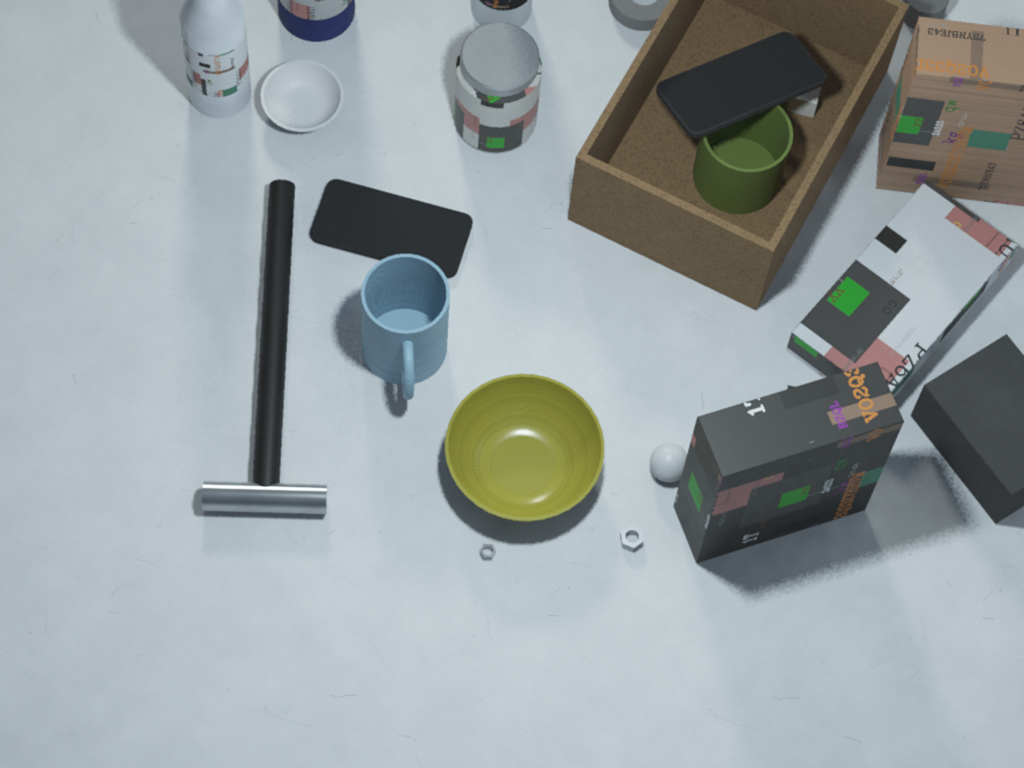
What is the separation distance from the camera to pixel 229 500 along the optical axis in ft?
7.774

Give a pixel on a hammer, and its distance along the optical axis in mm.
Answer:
(271, 384), 2417 mm

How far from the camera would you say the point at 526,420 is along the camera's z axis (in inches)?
95.76

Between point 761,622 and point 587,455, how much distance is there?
21.6 centimetres

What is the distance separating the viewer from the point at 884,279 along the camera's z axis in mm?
2474

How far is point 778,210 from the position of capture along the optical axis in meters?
2.542

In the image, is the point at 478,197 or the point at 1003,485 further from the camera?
the point at 478,197

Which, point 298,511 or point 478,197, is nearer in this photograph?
point 298,511

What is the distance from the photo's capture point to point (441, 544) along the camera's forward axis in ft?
7.831

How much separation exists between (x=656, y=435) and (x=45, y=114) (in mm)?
665

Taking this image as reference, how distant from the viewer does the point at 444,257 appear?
2.499m

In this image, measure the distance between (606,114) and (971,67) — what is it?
33.2 cm

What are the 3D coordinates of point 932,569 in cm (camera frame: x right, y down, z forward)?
(37.9, 16.7, 239.8)

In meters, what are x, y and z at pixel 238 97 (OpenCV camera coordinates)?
(-0.261, -0.273, 2.538)

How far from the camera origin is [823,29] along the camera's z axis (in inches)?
102.21

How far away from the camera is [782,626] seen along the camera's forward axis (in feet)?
7.772

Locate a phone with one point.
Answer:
(389, 225)

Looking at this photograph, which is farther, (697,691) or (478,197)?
(478,197)

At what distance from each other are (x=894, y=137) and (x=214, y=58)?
634 mm
